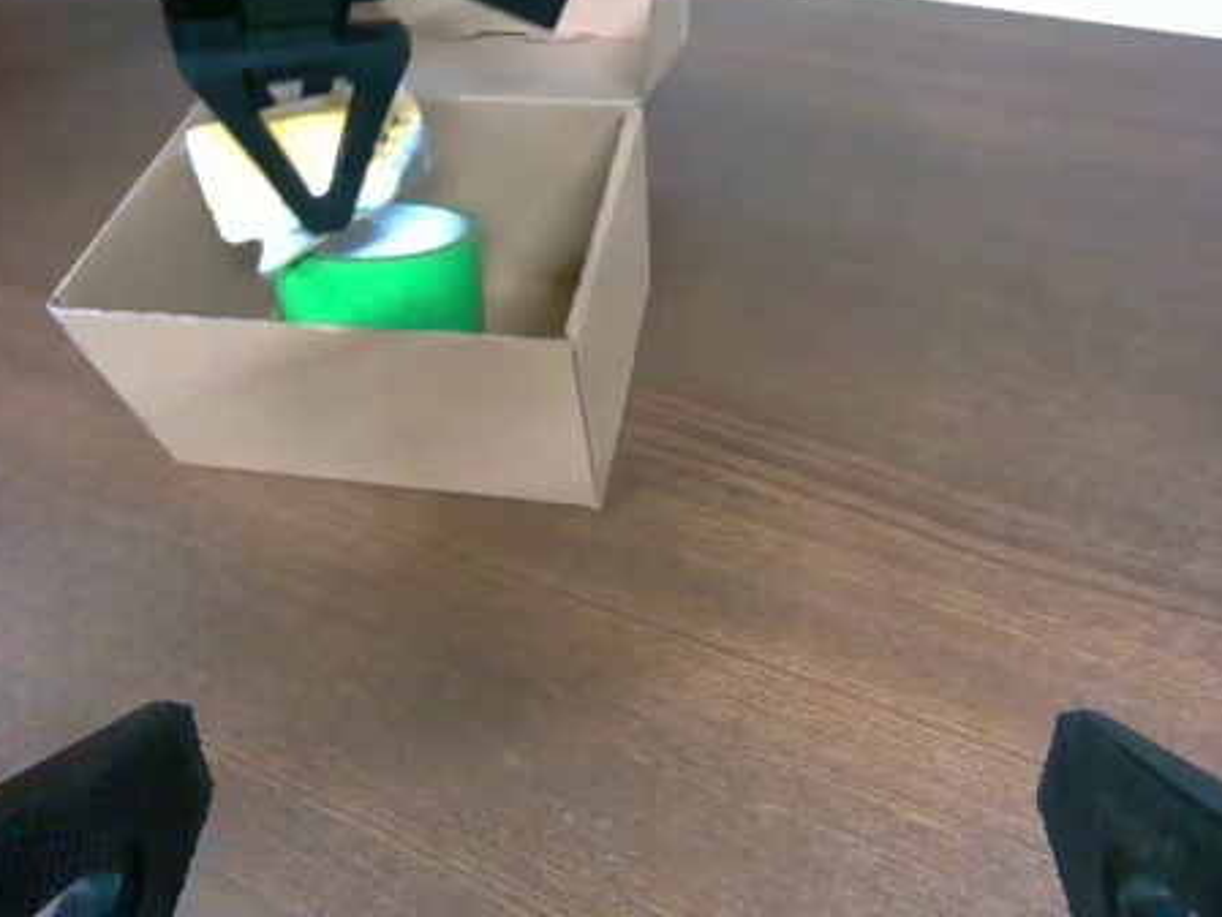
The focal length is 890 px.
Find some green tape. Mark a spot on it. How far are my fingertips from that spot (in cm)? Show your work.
Where the fingertips would meet: pixel (624, 748), depth ~ 9.5 cm
Green tape: pixel (390, 276), depth ~ 34.3 cm
Forward = object depth - fingertip depth = 34.3 - 9.5 = 24.8 cm
Right of the fingertips ~ -9.1 cm
Down from the fingertips ~ -9.2 cm
Distance = sqrt(forward**2 + right**2 + down**2) = sqrt(24.8**2 + (-9.1)**2 + (-9.2)**2) = 28.0 cm
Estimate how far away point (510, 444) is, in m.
0.329
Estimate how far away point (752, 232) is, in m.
0.459
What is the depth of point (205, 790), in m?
0.097
